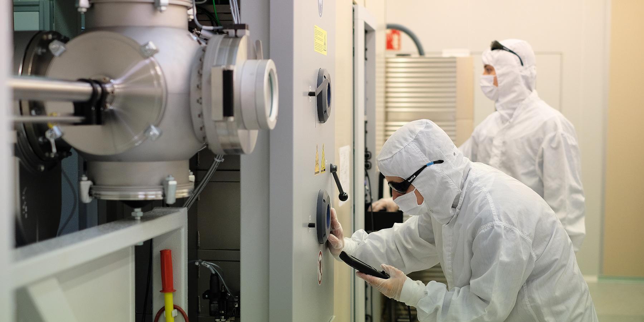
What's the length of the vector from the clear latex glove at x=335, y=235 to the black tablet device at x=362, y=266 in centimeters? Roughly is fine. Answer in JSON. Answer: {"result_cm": 22}
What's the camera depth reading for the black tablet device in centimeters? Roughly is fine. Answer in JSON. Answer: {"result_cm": 223}
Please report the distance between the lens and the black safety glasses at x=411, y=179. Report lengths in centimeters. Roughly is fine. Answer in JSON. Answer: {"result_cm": 219}
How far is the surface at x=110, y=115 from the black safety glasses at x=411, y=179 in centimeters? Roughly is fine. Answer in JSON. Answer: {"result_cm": 90}
